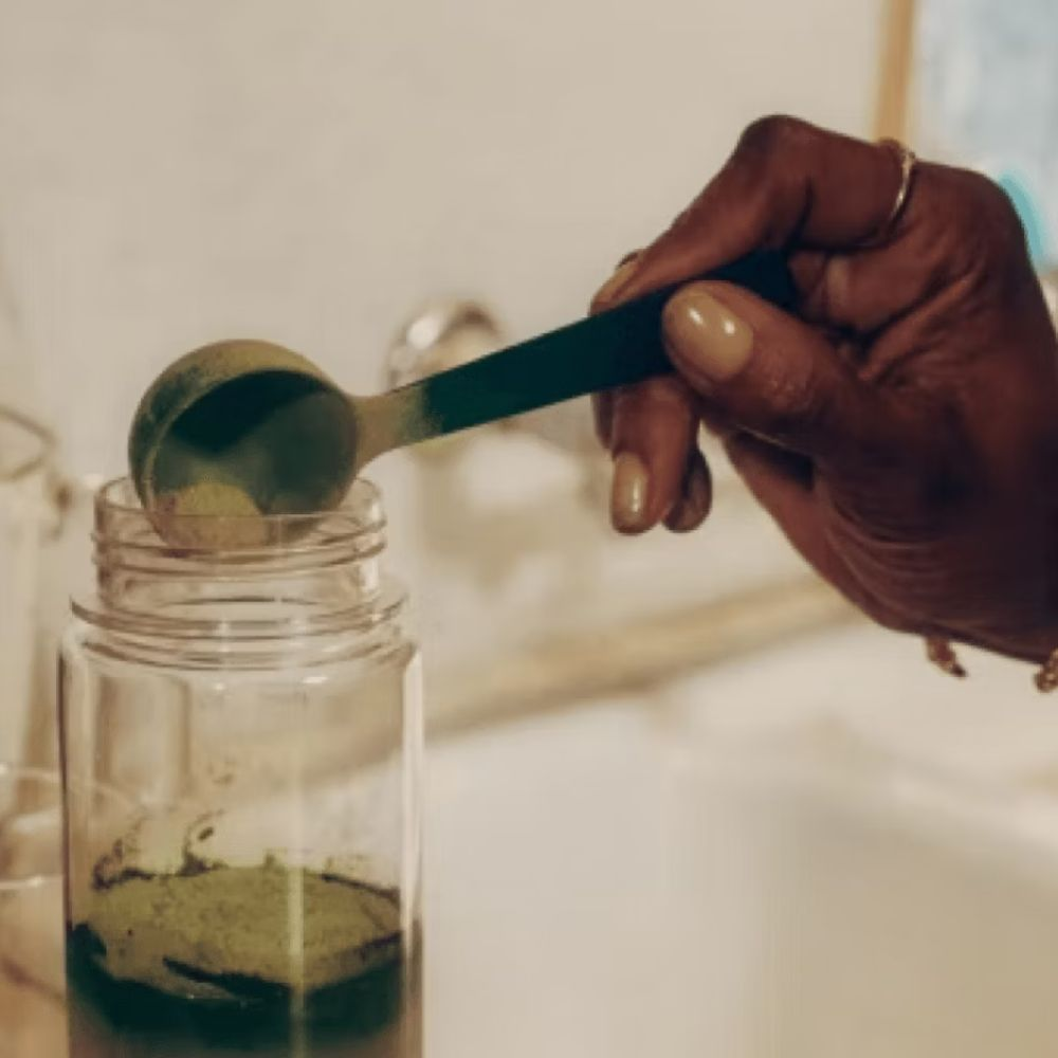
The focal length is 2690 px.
**Question:** Longest visible extent of the gold ring @ (904,187) (mm)?
**Answer:** 20 mm

**Question:** Longest visible extent of the jar rim @ (237,529) (mm)?
**Answer:** 49 mm

**Question:** Longest visible extent of the measuring scoop (mm)?
**Answer:** 117 mm

**Question:** Estimate, in the real 3D scene, the distance from the jar rim @ (237,529) to the gold ring @ (904,187). Answer in mm.
**Answer:** 168 mm

**Question:** Give me the depth of the gold ring @ (904,187). Answer in mm.
**Answer:** 539 mm

